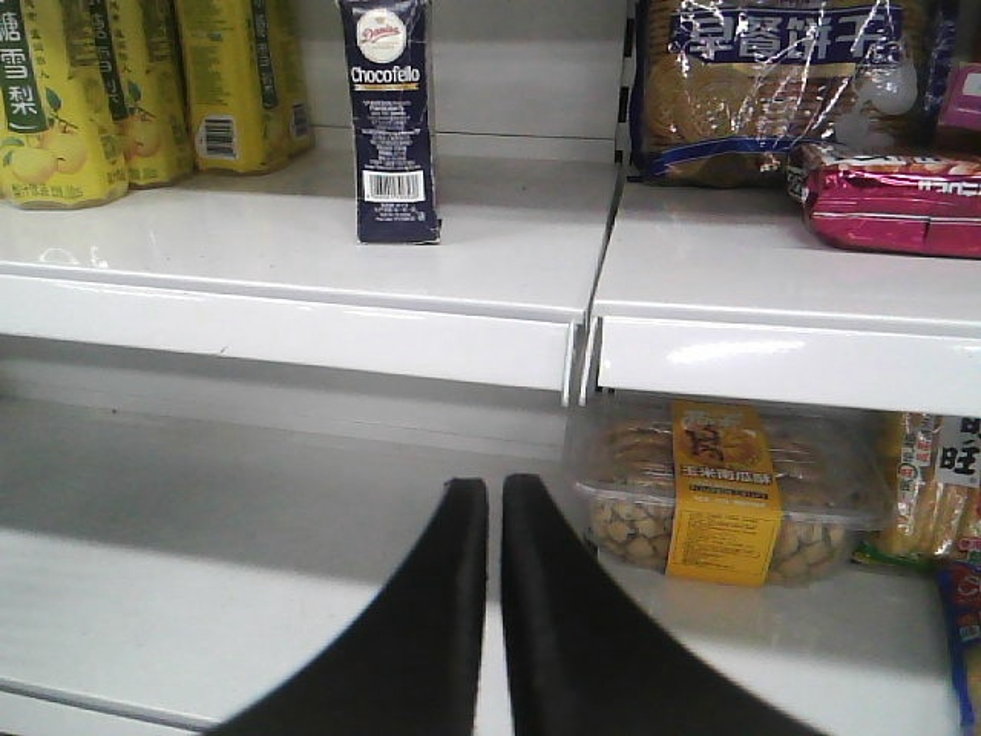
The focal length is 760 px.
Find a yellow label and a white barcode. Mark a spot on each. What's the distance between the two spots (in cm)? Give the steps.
Yellow label: at (727, 512), depth ≈ 54.3 cm
White barcode: at (383, 187), depth ≈ 38.7 cm
Offset in the image plane ≈ 30.0 cm
Depth offset = 54.3 - 38.7 = 15.6 cm
Straight-line distance = √(offset in the image plane² + depth offset²) = √(30.0² + 15.6²) = 33.8 cm
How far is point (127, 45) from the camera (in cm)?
48.2
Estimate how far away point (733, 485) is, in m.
0.557
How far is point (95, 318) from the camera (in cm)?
35.8
